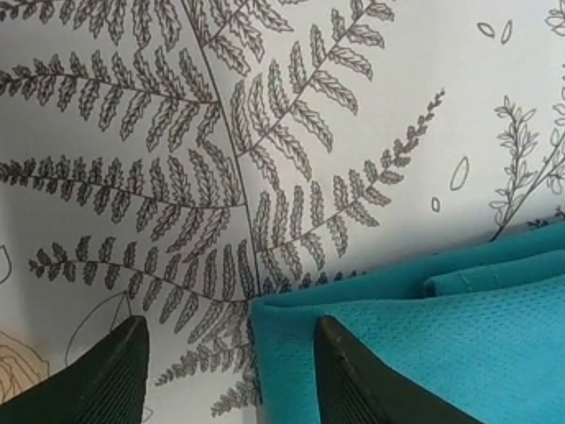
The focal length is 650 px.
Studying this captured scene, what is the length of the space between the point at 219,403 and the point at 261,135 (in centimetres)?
7.3

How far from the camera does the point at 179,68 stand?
129mm

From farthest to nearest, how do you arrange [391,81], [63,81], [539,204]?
[539,204], [391,81], [63,81]

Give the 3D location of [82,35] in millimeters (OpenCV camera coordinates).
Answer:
(-38, -33, 120)

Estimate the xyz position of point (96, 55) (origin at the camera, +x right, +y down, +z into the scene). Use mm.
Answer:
(-36, -30, 123)

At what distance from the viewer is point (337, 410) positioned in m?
0.114

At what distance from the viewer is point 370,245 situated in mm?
162

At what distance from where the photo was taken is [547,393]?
170 millimetres

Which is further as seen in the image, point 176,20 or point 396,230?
point 396,230

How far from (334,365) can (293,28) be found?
2.65 inches

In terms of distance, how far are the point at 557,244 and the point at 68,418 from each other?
0.441ft

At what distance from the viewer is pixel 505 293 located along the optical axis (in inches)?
6.05

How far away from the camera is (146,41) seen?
0.409ft

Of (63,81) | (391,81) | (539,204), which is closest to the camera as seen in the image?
(63,81)

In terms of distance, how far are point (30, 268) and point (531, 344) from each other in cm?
11.9

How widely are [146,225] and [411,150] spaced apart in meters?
0.064

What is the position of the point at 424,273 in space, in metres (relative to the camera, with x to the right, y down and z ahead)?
(0.035, 0.016, 0.164)

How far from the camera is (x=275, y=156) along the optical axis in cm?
14.4

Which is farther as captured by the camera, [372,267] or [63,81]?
[372,267]

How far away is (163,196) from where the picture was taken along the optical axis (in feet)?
0.456

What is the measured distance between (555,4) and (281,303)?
92 millimetres

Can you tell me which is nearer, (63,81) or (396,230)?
(63,81)

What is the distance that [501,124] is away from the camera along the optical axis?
0.522 feet
